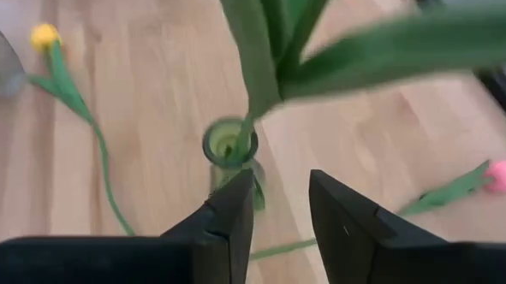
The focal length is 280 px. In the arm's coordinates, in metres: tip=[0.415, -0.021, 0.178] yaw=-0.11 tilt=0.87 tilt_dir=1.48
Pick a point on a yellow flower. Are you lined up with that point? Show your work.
Yellow flower: at (44, 35)
Going straight down, the gripper lands at: (271, 240)
Gap right in the picture ≈ -0.277 m
Gap up in the picture ≈ 0.228 m
Picture right, in the arm's axes = (cos(yaw), sin(yaw)) = (cos(-0.11), sin(-0.11)) = (0.994, -0.110)
Picture up, in the arm's axes = (-sin(yaw), cos(yaw)) = (0.110, 0.994)
Move = gap right · picture right + gap up · picture up = -0.277 · (0.994, -0.110) + 0.228 · (0.110, 0.994) = (-0.250, 0.257) m
New position = tip + move = (0.415, -0.021) + (-0.250, 0.257) = (0.165, 0.236) m
Distance to move = √((-0.250)² + 0.257²) = 0.359 m
Lined up (within 0.02 m)? 0.359 ≥ 0.02, so no
